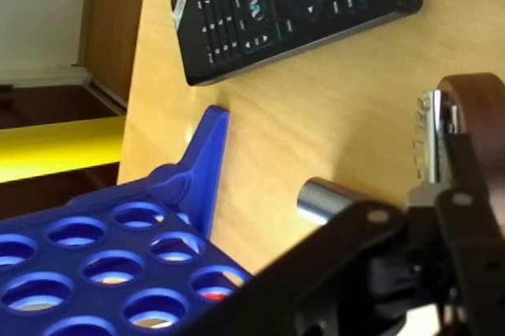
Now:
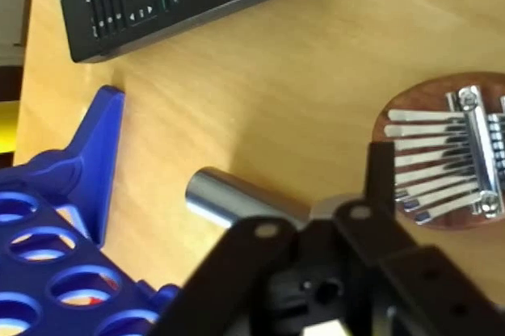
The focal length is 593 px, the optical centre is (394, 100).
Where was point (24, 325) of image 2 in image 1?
[174, 317]
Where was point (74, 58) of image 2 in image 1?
[189, 82]
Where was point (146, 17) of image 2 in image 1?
[261, 45]
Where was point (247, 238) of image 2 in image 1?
on the gripper
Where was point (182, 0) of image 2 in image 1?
[296, 30]
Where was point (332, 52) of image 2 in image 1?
[431, 73]
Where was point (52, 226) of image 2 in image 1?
[180, 231]
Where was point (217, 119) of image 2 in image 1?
[320, 134]
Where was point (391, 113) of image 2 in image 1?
hidden
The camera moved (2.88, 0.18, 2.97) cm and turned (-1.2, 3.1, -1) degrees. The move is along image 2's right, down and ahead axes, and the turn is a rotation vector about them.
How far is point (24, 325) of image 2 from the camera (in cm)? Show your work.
Match in image 1: (174, 317)
Lens distortion: small
Without the rotation = (174, 317) rotated by (1.2, -3.1, 1) degrees = (135, 303)
Disparity in x = 135 − 24 = 111 px
Pixels from centre = 135 − 394 = -259 px
Depth = (focal length × move right − pixels from centre × move ahead) ÷ disparity = (593 × 2.88 − (-259) × 2.97) ÷ 111 = (1707.84 − (-769.23)) ÷ 111 = 2477.07 ÷ 111 = 22.3 cm
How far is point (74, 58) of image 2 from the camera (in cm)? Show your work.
Match in image 1: (189, 82)
Lens distortion: small
Without the rotation = (189, 82) rotated by (1.2, -3.1, 1) degrees = (153, 65)
Disparity in x = 153 − 74 = 79 px
Pixels from centre = 153 − 394 = -241 px
Depth = (focal length × move right − pixels from centre × move ahead) ÷ disparity = (593 × 2.88 − (-241) × 2.97) ÷ 79 = (1707.84 − (-715.77)) ÷ 79 = 2423.61 ÷ 79 = 30.7 cm
